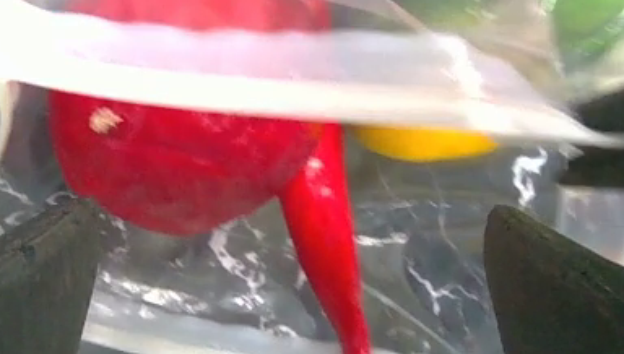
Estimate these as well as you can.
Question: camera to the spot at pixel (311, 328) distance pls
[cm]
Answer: about 27.2 centimetres

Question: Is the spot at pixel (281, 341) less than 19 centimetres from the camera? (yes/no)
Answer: no

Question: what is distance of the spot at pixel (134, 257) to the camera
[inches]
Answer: about 9.2 inches

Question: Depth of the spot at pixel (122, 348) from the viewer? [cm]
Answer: about 23.7 centimetres

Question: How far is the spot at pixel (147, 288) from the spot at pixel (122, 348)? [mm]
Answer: about 21 millimetres

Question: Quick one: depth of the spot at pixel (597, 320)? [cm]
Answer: about 9.7 centimetres

